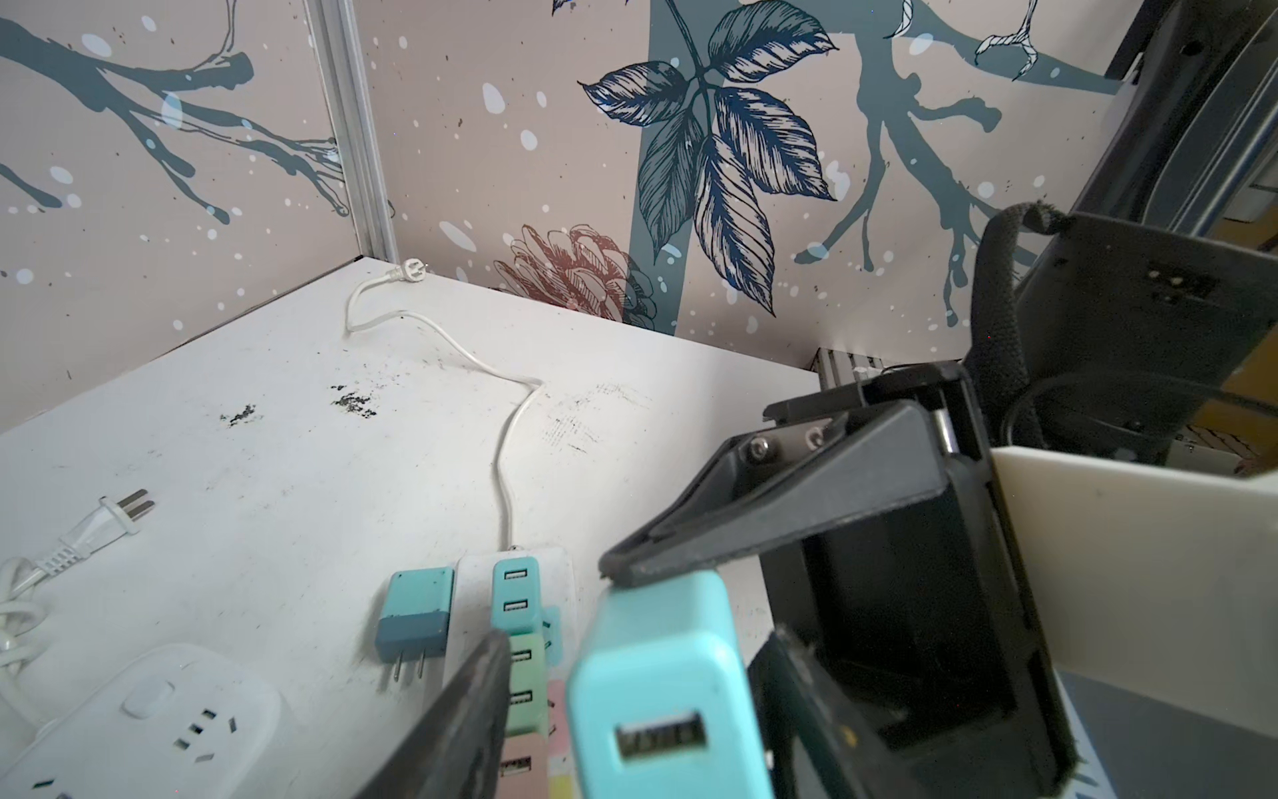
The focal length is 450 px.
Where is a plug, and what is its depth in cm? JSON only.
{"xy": [410, 634], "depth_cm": 27.0}
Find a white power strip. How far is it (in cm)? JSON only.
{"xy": [184, 728], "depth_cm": 21.9}
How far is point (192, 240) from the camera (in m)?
0.51
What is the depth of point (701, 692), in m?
0.06
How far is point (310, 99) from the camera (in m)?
0.60
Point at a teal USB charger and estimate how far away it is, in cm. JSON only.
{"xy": [663, 725], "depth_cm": 6.2}
